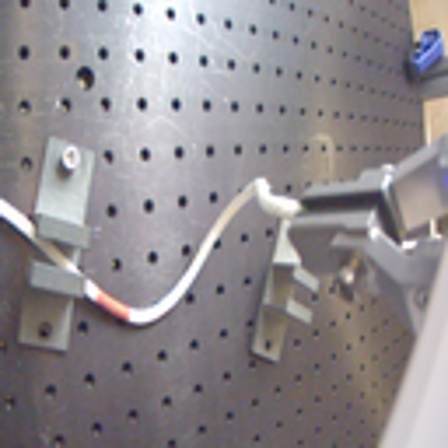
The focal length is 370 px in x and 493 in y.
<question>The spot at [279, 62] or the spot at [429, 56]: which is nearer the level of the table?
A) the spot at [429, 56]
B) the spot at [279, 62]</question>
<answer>B)</answer>
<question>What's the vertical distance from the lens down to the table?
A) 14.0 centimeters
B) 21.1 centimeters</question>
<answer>B)</answer>
